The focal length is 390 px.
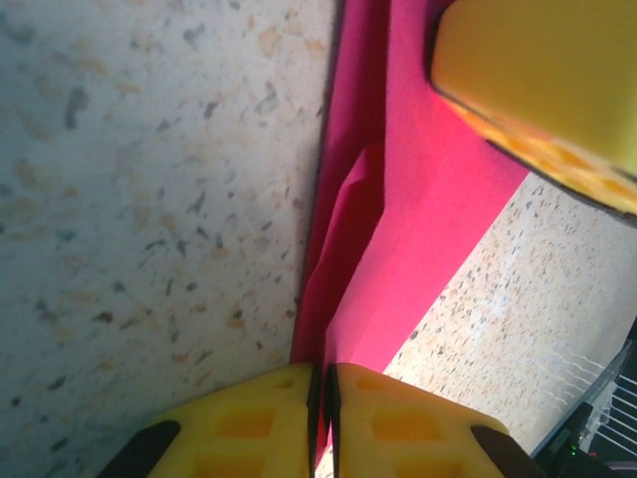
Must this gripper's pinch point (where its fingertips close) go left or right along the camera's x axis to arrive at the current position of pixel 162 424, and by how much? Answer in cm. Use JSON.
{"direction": "left", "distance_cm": 2.6}

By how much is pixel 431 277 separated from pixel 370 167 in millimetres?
49

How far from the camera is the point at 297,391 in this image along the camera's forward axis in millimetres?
73

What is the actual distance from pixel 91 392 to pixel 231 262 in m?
0.03

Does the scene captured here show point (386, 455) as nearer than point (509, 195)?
Yes

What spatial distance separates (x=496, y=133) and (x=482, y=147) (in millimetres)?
18

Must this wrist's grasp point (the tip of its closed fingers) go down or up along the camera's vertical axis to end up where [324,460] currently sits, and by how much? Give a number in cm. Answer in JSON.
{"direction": "down", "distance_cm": 2.9}

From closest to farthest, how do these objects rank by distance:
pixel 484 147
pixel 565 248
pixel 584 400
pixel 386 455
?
pixel 386 455, pixel 484 147, pixel 565 248, pixel 584 400

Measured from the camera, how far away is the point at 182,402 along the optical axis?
0.235 ft

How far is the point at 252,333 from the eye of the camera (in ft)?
0.25

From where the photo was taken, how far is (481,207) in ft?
0.38

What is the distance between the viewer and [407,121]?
3.05 inches

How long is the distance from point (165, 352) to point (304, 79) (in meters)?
0.05

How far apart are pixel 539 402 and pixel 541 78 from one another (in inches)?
11.70

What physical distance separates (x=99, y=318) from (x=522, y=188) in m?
0.14

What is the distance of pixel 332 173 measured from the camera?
0.243 feet

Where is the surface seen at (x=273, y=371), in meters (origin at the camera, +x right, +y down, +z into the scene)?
(-0.010, 0.028, 0.081)

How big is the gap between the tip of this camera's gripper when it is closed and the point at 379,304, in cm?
2.4

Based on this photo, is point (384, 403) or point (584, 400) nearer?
point (384, 403)

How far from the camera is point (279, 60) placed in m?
0.06

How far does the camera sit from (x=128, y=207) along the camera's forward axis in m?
0.05

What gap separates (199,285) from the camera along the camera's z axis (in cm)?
6.6

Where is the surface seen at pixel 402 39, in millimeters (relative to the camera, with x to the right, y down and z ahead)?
(15, -36, 70)

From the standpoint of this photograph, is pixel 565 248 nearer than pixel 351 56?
No

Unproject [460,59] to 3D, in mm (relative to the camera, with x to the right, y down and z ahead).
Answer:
(26, -33, 70)

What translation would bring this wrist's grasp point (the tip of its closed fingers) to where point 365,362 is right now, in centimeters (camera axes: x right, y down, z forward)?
(1.2, 0.0, 1.3)

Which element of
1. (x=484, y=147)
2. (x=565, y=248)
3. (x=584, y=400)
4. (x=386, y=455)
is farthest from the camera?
(x=584, y=400)
